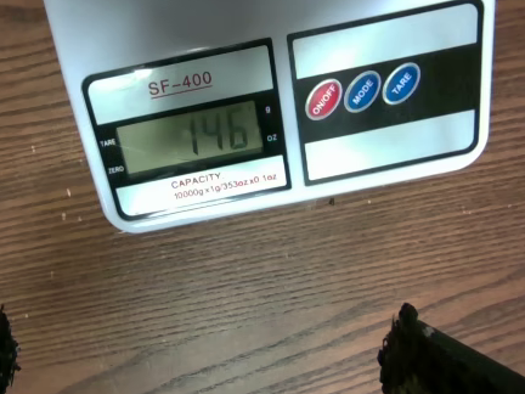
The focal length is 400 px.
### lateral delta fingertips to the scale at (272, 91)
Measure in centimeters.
right by 2.4

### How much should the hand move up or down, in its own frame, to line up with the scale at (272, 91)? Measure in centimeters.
up by 4.3

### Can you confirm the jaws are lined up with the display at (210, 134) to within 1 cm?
Nope.

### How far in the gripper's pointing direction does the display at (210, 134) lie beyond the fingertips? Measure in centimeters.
7.1

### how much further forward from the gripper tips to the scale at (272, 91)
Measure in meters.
0.074

